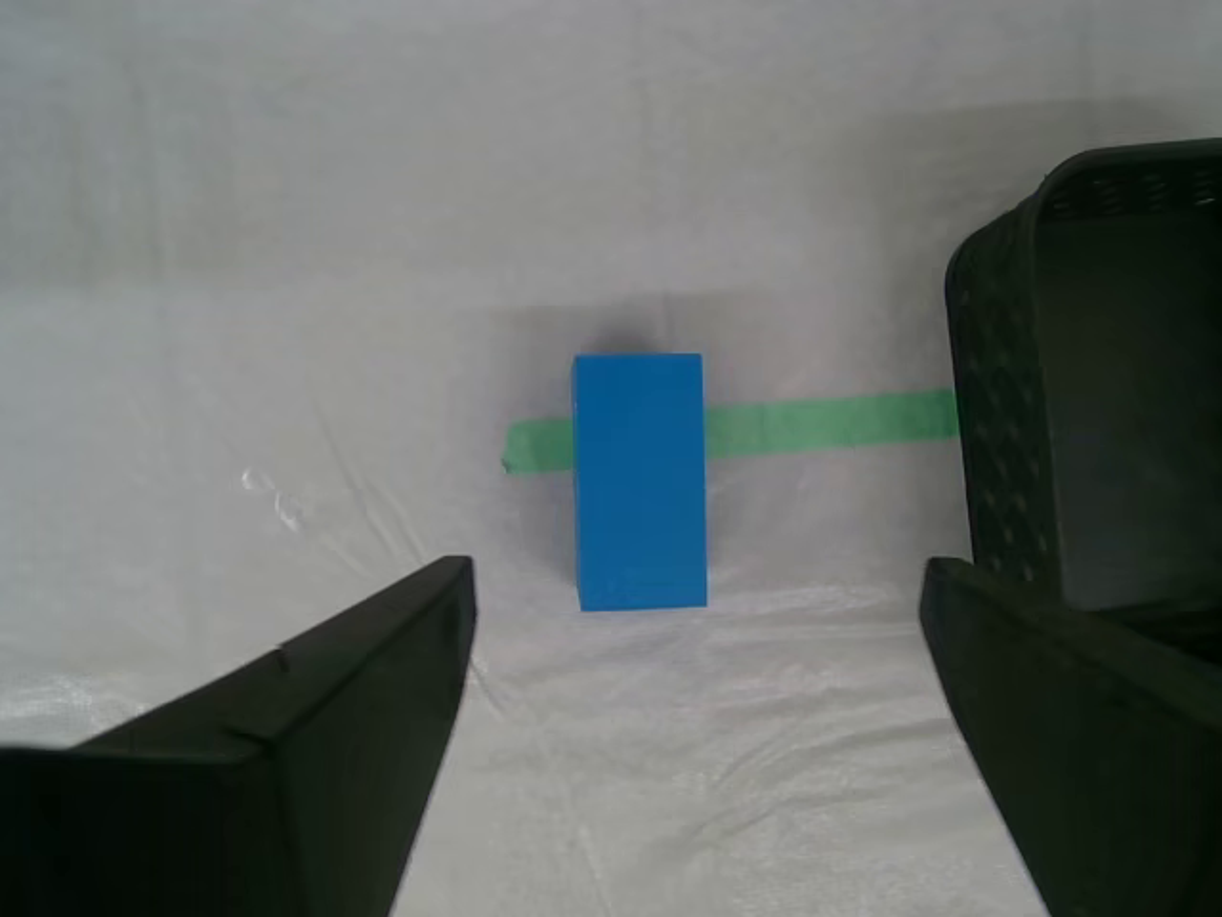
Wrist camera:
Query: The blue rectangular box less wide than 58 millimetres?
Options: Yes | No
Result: Yes
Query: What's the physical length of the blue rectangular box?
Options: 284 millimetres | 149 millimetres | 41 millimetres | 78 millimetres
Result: 78 millimetres
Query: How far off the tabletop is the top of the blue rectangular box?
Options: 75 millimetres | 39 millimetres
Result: 39 millimetres
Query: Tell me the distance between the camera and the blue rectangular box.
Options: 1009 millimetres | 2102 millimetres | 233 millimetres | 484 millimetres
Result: 233 millimetres
